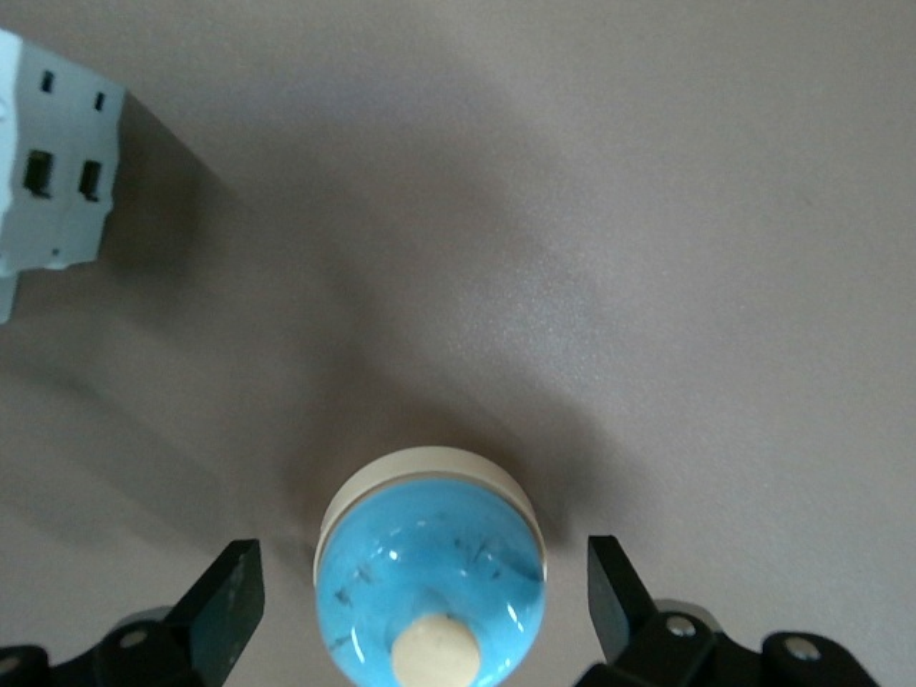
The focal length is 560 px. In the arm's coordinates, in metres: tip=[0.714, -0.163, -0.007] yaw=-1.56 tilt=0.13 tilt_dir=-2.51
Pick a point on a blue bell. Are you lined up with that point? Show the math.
Blue bell: pixel (431, 566)
Spot straight below the gripper: (424, 547)
Error right in the picture ≈ 0.001 m
Error up in the picture ≈ 0.020 m (measured parallel to the ground, though from here the point appears below the landing spot)
Picture right, in the arm's axes = (cos(yaw), sin(yaw)) = (cos(-1.56), sin(-1.56)) = (0.011, -1.000)
Picture up, in the arm's axes = (-sin(yaw), cos(yaw)) = (1.000, 0.011)
Move = error right × picture right + error up × picture up = 0.001 × (0.011, -1.000) + 0.020 × (1.000, 0.011) = (0.020, -0.001) m
New position = tip + move = (0.714, -0.163) + (0.020, -0.001) = (0.734, -0.164) m
Distance to move = √(0.020² + (-0.001)²) = 0.02002 m
Lined up (within 0.02 m)? 0.02002 ≥ 0.02, so no
